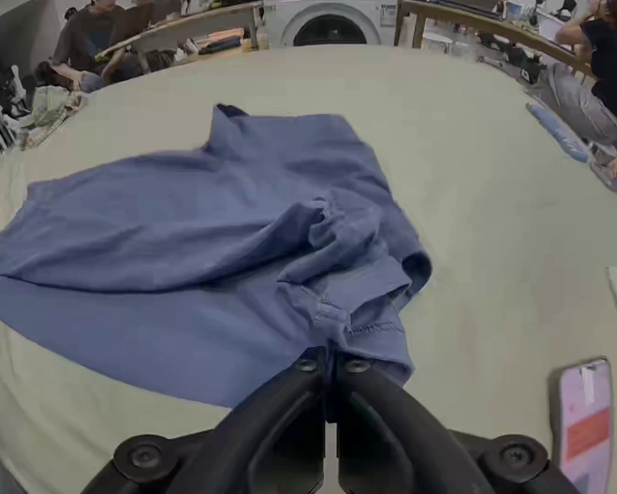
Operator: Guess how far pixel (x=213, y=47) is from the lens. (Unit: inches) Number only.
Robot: 55.0
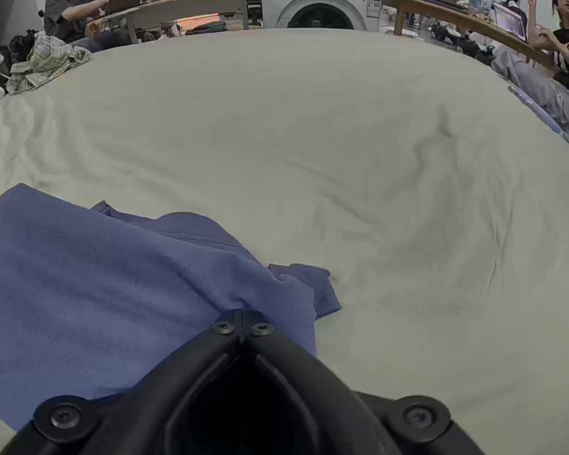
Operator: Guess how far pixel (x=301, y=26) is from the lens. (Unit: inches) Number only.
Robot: 39.3
